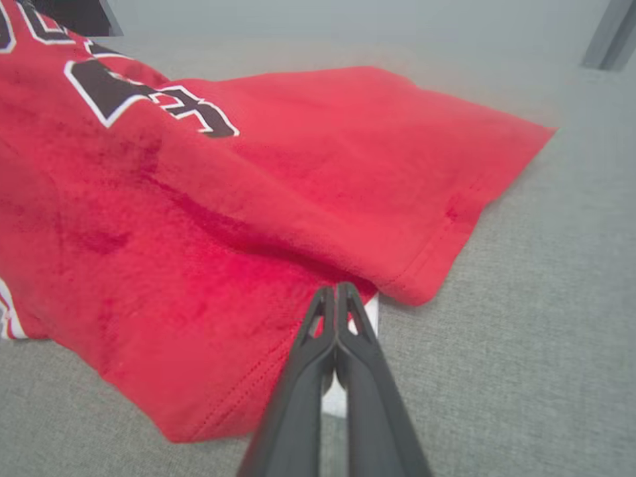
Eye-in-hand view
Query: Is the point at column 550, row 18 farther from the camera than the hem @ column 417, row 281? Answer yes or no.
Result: yes
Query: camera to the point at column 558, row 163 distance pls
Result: 19.8 cm
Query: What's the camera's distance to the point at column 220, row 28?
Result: 72.0 cm
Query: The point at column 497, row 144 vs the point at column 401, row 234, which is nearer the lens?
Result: the point at column 401, row 234
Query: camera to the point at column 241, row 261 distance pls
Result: 16.8 cm
